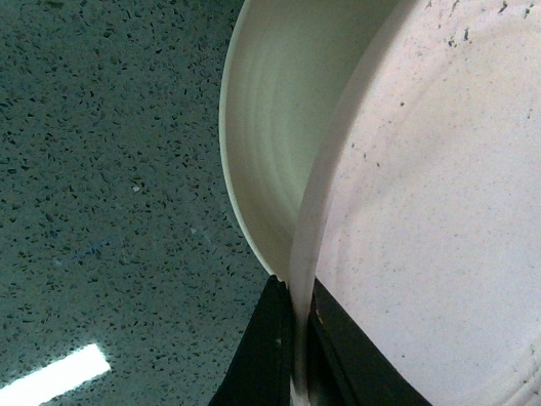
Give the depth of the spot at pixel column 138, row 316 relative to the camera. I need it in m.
0.191 m
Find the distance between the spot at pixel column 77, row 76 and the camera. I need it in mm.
163 mm
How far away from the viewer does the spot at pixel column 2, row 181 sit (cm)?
16.2 cm
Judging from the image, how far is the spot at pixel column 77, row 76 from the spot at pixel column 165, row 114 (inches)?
1.5 in
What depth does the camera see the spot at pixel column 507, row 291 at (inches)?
6.2 in
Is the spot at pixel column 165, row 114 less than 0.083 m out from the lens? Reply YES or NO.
NO
